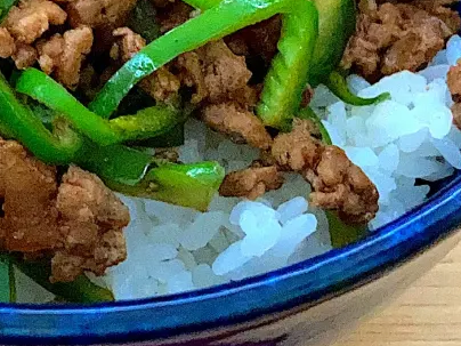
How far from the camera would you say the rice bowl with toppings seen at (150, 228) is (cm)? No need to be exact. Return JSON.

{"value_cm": 26}

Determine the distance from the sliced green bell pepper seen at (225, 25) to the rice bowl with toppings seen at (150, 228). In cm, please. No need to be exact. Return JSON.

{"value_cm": 3}

